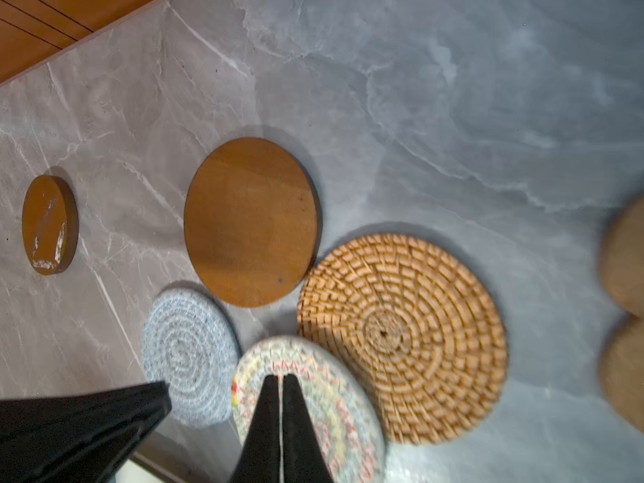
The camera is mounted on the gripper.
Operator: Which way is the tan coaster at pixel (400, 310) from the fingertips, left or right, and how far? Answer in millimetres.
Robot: Right by 64 millimetres
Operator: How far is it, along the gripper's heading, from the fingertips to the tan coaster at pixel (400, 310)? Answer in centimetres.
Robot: 5.1 centimetres
